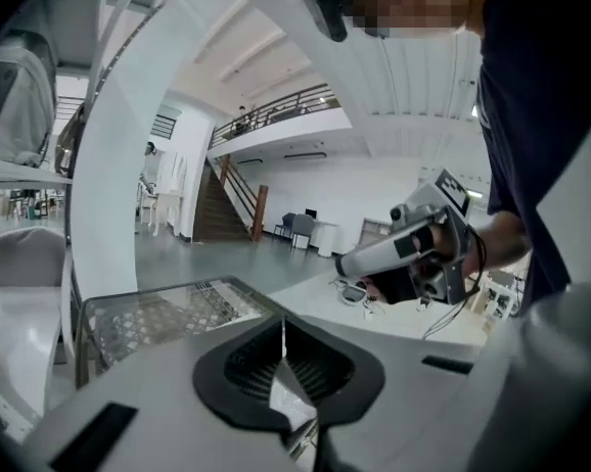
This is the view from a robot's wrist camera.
Question: depth check: the cart at (x=173, y=317) beyond point (x=167, y=179)? Return a boolean.
Answer: false

Question: depth check: point (x=291, y=300) beyond point (x=148, y=162)? Return a boolean.
Answer: false

Question: depth check: point (x=171, y=258) beyond point (x=301, y=169)? Return a boolean.
Answer: false

